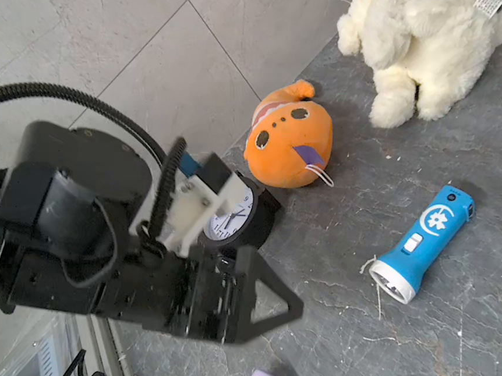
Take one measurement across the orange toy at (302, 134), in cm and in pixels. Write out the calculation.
Physical size ≈ 10.2 cm
Edge pixels: (250, 134), (332, 134)
Size in the image = 332 − 250 = 82 px
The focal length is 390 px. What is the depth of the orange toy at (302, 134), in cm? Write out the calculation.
Depth = focal length × physical size ÷ size in the image = 390 × 10.2 ÷ 82 = 48.5 cm
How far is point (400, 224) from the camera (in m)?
0.431
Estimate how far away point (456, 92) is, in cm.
45.1
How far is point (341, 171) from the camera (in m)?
0.511
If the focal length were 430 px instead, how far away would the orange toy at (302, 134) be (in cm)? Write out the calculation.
Depth = focal length × physical size ÷ size in the image = 430 × 10.2 ÷ 82 = 53.5 cm
